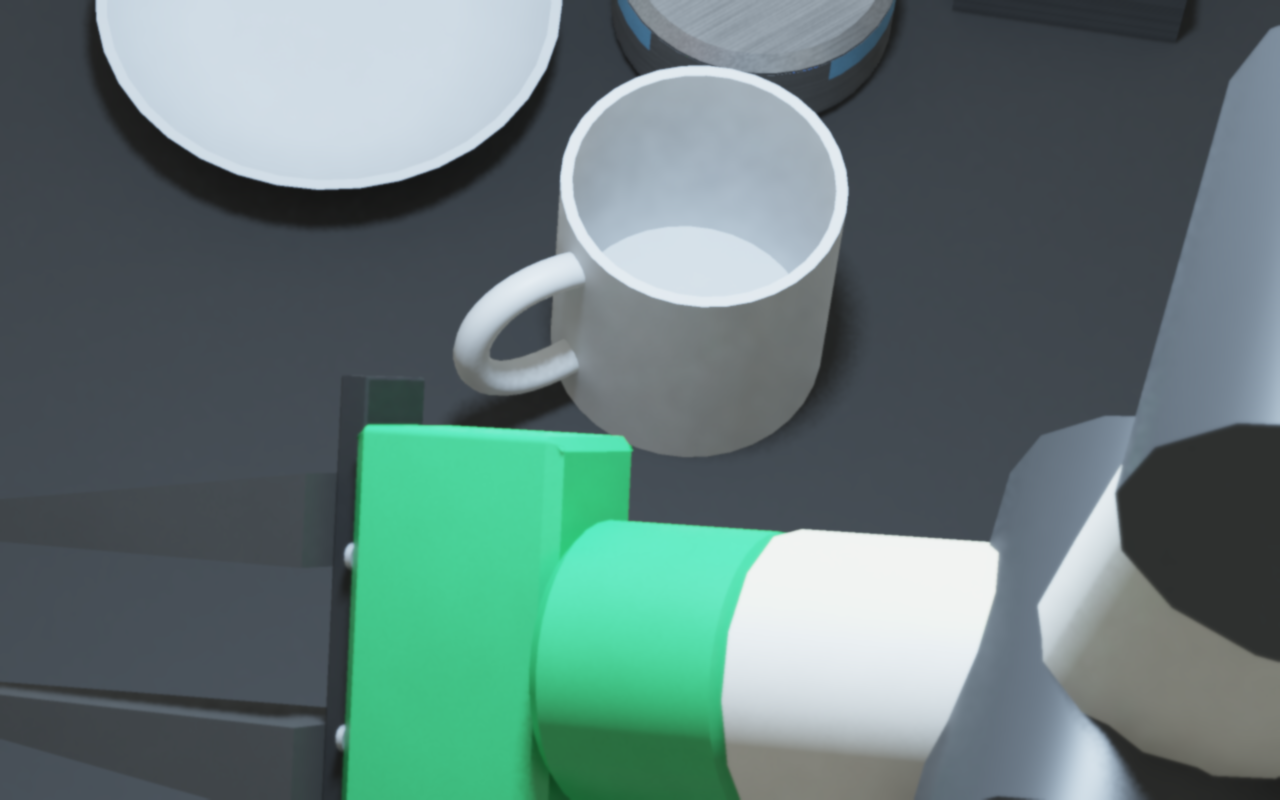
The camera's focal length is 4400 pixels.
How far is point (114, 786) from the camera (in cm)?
119.2
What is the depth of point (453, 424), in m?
1.255
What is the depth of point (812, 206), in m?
1.241
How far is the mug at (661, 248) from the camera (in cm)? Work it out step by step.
True size ≈ 8.2 cm
Opposite edges: (559, 213), (828, 307)
Size in the image = sqrt((828 - 559)^2 + (307 - 213)^2) = 285 px
Distance = focal length * true size / size in the image = 4400 * 8.2 / 285 = 126.6 cm
